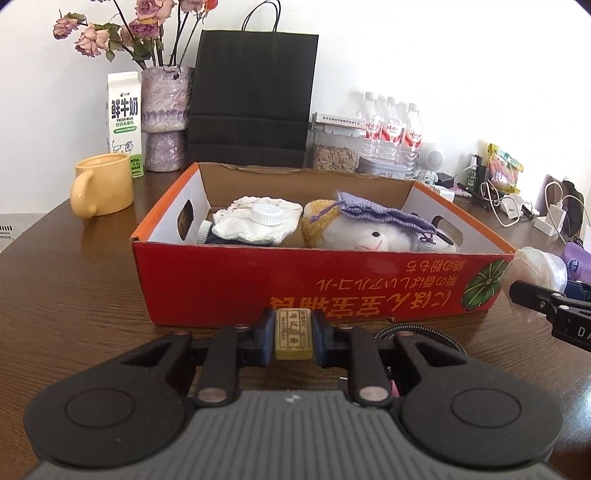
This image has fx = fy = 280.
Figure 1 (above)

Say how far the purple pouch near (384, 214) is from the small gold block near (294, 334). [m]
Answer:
Roughly 0.149 metres.
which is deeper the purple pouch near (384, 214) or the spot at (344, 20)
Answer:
The spot at (344, 20) is the farther one.
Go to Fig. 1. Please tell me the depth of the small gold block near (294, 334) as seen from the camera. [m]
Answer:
0.123 metres from the camera.
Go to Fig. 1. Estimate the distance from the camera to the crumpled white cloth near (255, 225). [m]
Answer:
It's roughly 0.232 metres from the lens.
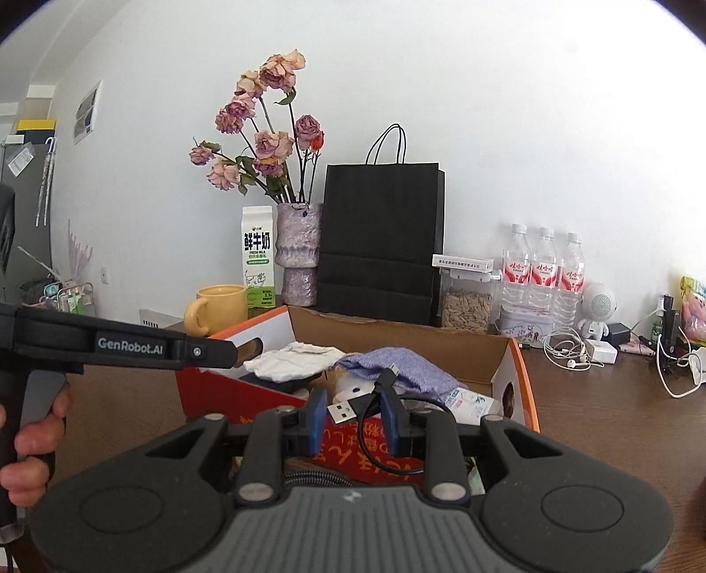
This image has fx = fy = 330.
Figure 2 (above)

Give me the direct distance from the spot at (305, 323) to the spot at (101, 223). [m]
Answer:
About 1.521 metres apart.
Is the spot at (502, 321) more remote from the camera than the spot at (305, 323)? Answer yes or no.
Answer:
Yes.
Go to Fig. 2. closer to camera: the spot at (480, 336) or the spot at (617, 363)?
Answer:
That's the spot at (480, 336).
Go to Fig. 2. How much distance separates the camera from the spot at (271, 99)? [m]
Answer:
It's roughly 0.748 metres from the lens.
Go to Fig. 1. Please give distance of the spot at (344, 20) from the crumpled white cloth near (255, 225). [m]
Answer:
approx 0.626 metres
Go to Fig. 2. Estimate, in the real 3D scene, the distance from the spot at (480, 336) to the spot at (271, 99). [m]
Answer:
I'd say 0.826 metres.
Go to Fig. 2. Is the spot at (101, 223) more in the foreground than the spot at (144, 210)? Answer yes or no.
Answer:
No.
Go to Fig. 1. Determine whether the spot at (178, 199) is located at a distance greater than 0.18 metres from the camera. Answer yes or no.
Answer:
Yes.
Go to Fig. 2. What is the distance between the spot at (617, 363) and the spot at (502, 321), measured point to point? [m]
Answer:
My estimate is 0.254 metres.
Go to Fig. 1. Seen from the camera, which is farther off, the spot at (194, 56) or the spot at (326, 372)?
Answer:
The more distant is the spot at (194, 56).
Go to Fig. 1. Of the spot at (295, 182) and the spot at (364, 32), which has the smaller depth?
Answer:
It's the spot at (295, 182).
